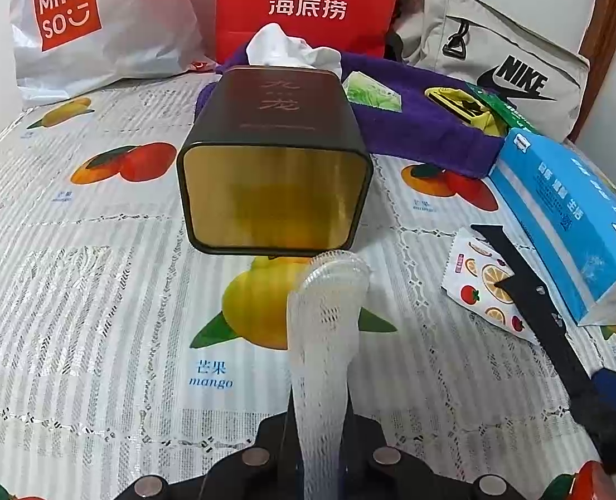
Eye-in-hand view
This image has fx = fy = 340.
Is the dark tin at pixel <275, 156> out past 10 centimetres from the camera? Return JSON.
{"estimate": true}

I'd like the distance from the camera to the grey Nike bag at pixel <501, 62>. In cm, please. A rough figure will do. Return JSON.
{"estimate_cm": 37}

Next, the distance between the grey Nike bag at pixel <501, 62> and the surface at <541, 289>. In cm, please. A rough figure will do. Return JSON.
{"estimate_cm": 37}

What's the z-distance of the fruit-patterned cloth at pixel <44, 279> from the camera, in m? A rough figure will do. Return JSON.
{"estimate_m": 0.14}

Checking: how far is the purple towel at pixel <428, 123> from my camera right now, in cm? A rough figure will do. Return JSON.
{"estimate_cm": 24}

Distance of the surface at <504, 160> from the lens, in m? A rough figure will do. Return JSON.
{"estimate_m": 0.25}

